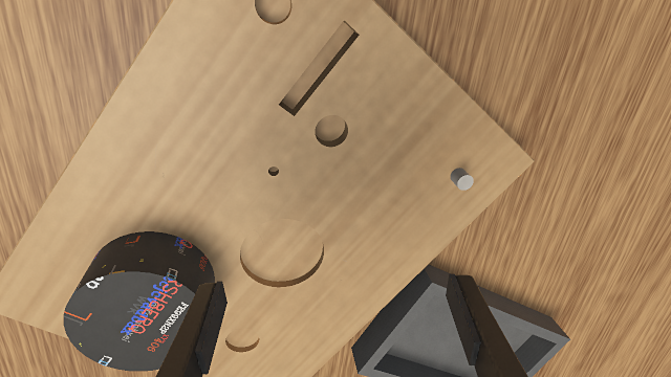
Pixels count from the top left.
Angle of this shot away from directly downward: 29°
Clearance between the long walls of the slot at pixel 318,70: 0.007 metres
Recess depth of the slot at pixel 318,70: 0.009 metres
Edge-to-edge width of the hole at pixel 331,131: 0.013 metres
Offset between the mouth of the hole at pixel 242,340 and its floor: 0.003 metres
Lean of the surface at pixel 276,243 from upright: 90°
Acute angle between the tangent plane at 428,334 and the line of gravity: 90°
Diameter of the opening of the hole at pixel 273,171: 0.004 metres
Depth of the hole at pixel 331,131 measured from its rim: 0.007 metres
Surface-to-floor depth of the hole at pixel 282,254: 0.004 metres
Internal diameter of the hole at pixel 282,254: 0.037 metres
